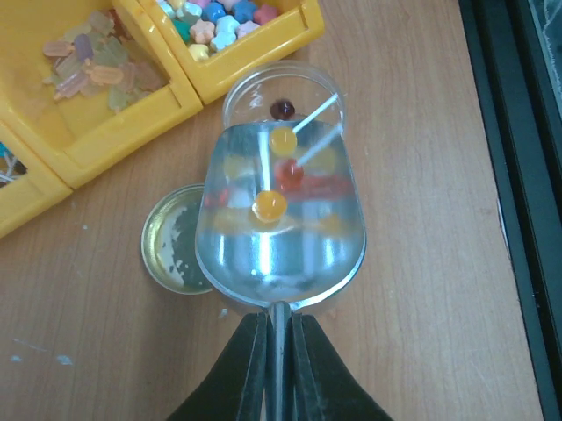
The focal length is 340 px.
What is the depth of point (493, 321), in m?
0.228
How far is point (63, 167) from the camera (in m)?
0.249
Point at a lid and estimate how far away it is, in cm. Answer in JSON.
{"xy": [169, 231], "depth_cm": 26.9}
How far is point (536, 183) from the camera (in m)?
0.254
